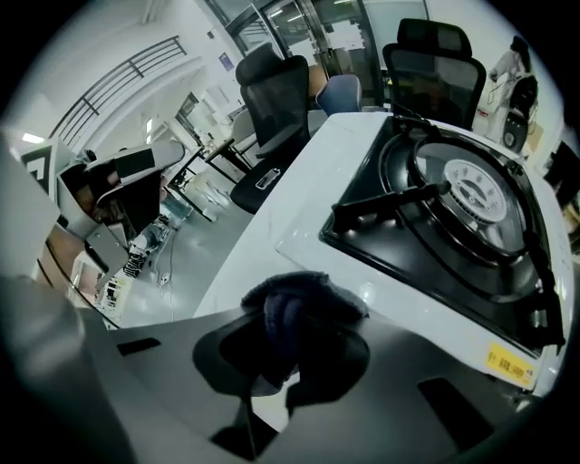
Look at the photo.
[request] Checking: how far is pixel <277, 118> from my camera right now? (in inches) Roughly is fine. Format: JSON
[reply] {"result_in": 26}
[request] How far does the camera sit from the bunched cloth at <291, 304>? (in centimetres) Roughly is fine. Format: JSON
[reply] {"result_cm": 9}
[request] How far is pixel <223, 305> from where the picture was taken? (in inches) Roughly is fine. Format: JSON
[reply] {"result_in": 7}
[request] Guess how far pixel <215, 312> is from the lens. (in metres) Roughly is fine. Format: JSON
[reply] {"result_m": 0.19}
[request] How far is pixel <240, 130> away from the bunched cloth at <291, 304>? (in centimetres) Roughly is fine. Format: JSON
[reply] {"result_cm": 164}
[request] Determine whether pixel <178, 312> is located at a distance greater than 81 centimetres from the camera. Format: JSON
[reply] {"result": true}
